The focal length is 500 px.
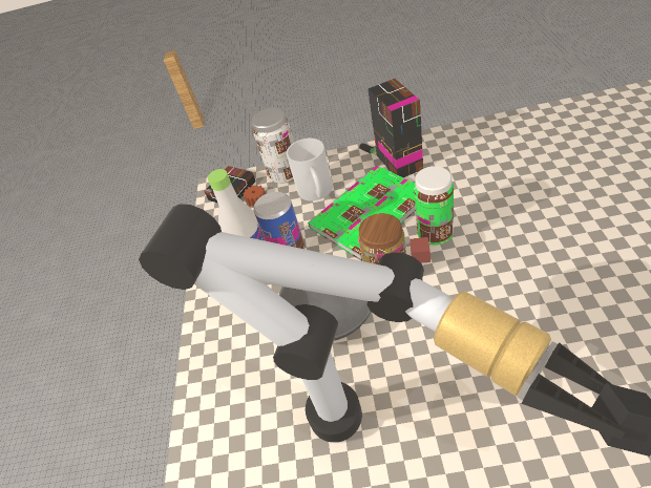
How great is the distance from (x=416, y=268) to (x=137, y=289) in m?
1.583

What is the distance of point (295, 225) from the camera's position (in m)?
0.856

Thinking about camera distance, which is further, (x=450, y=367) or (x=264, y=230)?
(x=264, y=230)

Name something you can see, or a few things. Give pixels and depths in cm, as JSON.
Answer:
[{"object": "jar", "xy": [434, 205], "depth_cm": 78.9}, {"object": "book", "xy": [362, 204], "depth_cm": 94.5}, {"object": "gear", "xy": [253, 194], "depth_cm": 101.0}, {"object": "mug", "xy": [310, 169], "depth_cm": 93.1}]

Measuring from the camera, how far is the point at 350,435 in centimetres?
66.7

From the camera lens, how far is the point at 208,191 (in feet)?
3.392

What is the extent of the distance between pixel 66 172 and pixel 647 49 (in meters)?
2.948

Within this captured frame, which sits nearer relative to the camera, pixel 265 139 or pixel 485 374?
pixel 485 374

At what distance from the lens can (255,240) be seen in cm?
50.2

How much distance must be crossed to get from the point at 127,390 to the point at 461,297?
141.2 centimetres

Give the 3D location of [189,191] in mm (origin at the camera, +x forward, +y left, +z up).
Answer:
(2268, 630, 244)

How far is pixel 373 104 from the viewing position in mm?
944

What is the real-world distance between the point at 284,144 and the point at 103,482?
1.145m

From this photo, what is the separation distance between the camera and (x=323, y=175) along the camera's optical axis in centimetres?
96.6

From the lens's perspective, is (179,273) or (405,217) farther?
(405,217)

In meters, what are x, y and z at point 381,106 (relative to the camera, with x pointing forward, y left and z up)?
(0.907, -0.103, 0.254)

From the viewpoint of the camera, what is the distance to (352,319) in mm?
792

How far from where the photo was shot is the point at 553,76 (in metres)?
2.351
